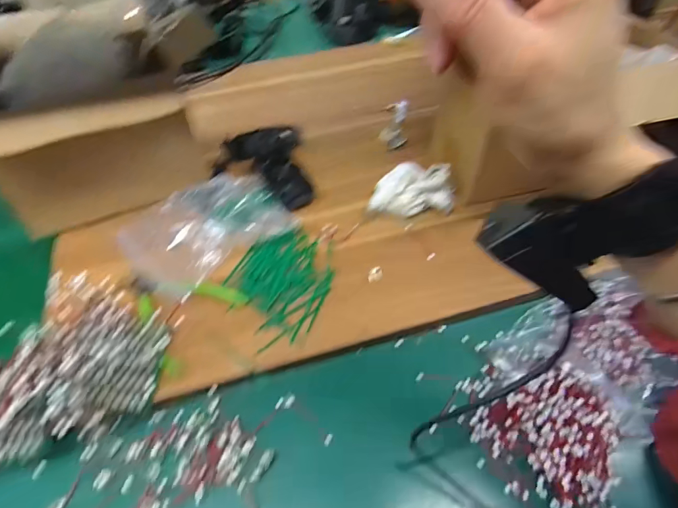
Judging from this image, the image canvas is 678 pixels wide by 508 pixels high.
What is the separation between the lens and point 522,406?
0.423 m

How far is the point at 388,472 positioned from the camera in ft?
1.430

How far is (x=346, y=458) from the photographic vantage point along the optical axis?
45.5 cm

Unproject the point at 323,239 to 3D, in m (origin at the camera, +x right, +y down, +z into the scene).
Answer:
(-0.020, -0.019, 0.539)

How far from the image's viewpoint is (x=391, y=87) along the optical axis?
712 mm

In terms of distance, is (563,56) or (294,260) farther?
(294,260)

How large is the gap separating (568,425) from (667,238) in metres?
0.275

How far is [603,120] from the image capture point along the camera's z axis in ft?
0.549

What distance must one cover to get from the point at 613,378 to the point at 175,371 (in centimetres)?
44.7

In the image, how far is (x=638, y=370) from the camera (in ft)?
1.444

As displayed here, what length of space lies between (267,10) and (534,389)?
961 mm

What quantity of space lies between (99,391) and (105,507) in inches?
4.17

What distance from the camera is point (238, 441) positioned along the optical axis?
1.364 feet

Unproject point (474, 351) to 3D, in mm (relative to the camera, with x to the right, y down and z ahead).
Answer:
(149, 107, 470)

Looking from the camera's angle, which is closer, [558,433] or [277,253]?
[558,433]

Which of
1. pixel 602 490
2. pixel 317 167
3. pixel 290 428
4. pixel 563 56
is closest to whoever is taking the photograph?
pixel 563 56

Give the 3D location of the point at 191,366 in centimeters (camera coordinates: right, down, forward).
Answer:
(-15.3, 11.7, 44.4)

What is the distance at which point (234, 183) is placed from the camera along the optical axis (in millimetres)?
572

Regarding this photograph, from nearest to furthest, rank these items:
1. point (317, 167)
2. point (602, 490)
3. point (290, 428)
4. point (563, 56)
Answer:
point (563, 56) → point (602, 490) → point (290, 428) → point (317, 167)

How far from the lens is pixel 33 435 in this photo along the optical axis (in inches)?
15.04

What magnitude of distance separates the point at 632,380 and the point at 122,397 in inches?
19.68

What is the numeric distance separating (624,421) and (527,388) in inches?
4.46

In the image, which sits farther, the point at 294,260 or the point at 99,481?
the point at 294,260
